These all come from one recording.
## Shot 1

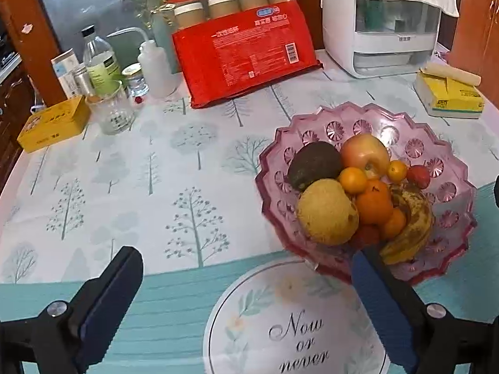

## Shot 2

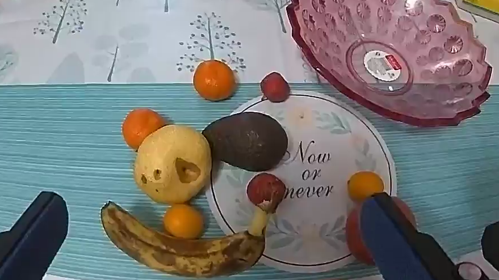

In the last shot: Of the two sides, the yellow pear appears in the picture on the left.
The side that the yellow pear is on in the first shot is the right.
